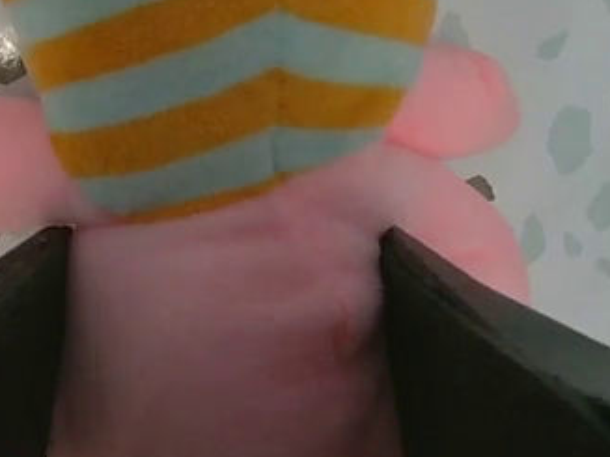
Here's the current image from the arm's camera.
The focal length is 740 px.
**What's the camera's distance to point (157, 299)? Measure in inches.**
Approximately 4.7 inches

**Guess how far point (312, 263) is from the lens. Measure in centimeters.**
Approximately 12.5 centimeters

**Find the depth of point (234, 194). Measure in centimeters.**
Approximately 12.2 centimeters

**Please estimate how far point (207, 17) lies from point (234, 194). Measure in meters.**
Approximately 0.030 meters

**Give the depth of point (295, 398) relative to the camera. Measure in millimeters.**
Approximately 123 millimeters

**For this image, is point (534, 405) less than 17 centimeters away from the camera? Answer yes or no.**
Yes

